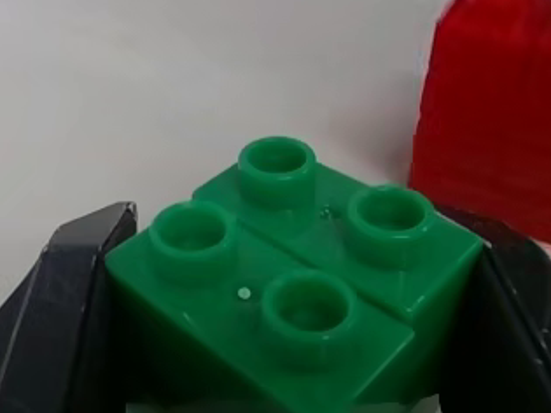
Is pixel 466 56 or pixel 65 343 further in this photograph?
pixel 466 56

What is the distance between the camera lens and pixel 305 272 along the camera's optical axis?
0.073 meters

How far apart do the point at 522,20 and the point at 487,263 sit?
0.053m

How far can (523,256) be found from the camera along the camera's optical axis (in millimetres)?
81

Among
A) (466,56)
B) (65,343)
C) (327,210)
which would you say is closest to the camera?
(65,343)

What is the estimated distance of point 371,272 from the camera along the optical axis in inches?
3.06

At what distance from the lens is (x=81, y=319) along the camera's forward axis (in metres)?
0.069

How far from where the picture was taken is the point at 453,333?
0.281ft

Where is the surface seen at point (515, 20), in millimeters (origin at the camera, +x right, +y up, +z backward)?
(39, 30, -115)

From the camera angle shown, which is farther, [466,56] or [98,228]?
[466,56]

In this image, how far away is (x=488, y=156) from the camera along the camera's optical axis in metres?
0.126

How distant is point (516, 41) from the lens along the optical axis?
0.366 ft

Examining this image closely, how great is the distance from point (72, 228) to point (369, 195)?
3.8 cm

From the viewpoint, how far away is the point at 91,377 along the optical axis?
68 millimetres

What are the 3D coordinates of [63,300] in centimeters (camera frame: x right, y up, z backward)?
(-2.2, -1.0, -7.1)

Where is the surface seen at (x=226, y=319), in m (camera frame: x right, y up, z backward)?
(-0.005, -0.012, -0.073)

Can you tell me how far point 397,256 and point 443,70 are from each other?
0.054m

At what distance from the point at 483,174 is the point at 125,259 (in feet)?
0.248

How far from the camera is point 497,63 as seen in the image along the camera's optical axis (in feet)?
0.376

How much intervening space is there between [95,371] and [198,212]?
22 millimetres

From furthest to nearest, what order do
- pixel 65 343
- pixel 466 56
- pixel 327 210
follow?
pixel 466 56 > pixel 327 210 > pixel 65 343
